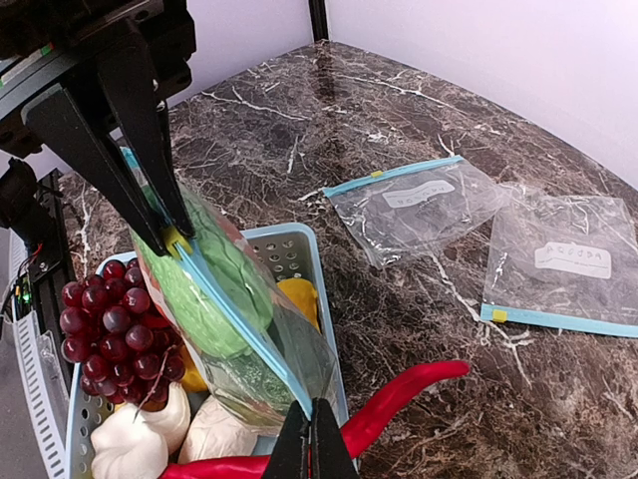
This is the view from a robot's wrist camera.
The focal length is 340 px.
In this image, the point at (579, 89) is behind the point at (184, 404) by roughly 0.161 metres.
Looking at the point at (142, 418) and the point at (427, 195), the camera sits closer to the point at (142, 418).
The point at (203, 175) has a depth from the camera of 0.473 metres.
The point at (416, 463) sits 0.226 metres from the camera.
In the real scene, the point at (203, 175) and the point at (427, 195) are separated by 0.307 metres, point to point.
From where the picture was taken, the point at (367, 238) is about 0.357 metres away.
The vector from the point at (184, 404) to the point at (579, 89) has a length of 0.654 metres.
